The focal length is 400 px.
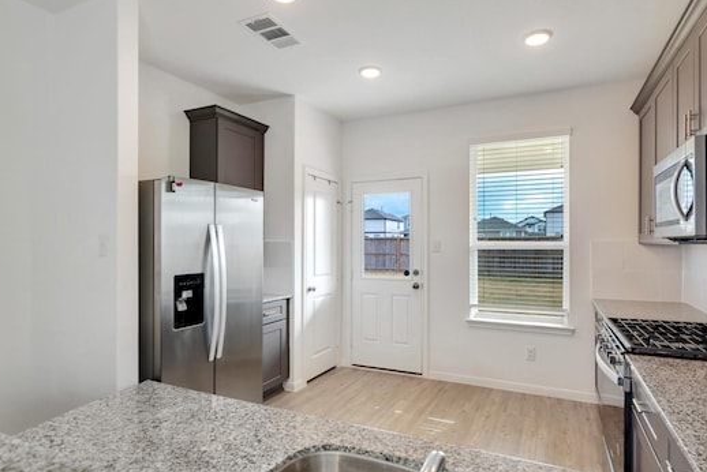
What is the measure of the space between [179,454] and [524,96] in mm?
3762

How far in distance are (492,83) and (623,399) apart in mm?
2574

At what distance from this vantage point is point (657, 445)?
1286 millimetres

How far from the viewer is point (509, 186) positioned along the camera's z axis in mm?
3704

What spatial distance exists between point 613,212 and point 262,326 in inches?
121

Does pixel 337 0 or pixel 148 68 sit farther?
pixel 148 68

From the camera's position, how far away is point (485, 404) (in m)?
3.30

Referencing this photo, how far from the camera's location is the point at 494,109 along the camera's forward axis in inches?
147

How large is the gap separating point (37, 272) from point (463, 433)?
9.64 feet

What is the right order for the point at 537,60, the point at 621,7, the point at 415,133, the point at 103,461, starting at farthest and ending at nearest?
the point at 415,133 → the point at 537,60 → the point at 621,7 → the point at 103,461

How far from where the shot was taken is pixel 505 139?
3665mm

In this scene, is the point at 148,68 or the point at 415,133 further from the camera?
the point at 415,133

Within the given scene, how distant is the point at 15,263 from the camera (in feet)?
7.76

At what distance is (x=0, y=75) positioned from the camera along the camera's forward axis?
7.54 feet

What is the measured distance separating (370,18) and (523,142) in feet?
6.45

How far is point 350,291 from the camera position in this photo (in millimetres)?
4356

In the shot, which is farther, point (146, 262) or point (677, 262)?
point (677, 262)

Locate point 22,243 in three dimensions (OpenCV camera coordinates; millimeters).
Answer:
(-1911, 45, 2397)

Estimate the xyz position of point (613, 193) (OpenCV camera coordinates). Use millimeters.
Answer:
(2205, -363, 3269)

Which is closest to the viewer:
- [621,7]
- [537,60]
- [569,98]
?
[621,7]

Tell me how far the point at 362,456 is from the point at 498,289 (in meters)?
3.07

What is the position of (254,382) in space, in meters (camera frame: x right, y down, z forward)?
(-0.73, 1.10, 3.00)

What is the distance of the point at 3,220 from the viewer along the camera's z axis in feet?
7.59
